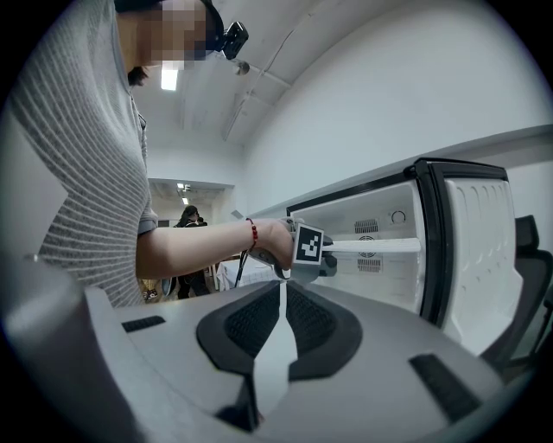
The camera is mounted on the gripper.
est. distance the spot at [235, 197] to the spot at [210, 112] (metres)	1.617
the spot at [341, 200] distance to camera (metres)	0.317
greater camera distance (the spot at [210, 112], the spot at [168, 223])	spot at [168, 223]
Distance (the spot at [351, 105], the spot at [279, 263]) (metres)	1.287
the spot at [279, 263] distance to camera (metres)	0.226
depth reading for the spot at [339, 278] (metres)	0.527
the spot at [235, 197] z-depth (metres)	2.378
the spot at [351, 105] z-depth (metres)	0.778
